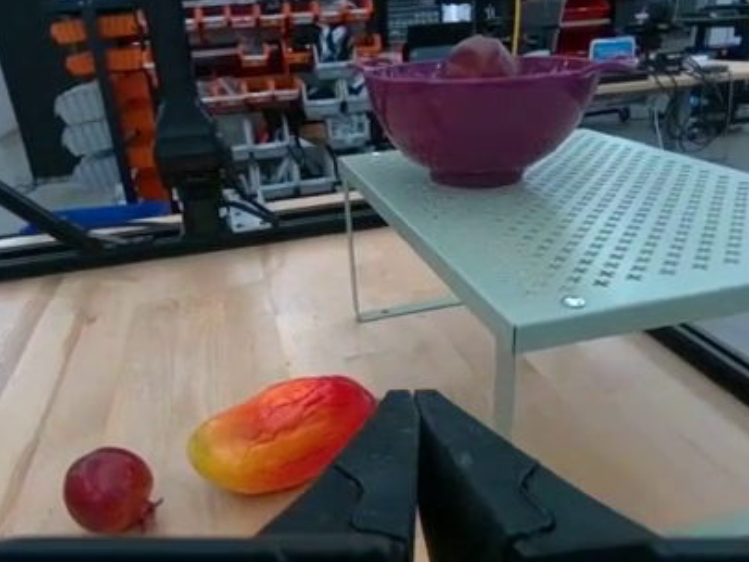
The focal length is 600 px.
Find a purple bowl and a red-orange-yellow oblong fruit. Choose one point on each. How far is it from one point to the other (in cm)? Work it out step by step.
Purple bowl: pixel (477, 112), depth ≈ 34.0 cm
Red-orange-yellow oblong fruit: pixel (284, 434), depth ≈ 35.7 cm
Offset in the image plane ≈ 21.9 cm
Depth offset = 35.7 - 34.0 = 1.7 cm
Total distance = √(offset in the image plane² + depth offset²) = √(21.9² + 1.7²) = 22.0 cm
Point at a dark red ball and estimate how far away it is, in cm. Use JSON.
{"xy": [112, 488], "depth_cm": 33.3}
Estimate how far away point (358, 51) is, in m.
2.29
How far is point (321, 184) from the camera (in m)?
2.44
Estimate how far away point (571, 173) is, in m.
0.41
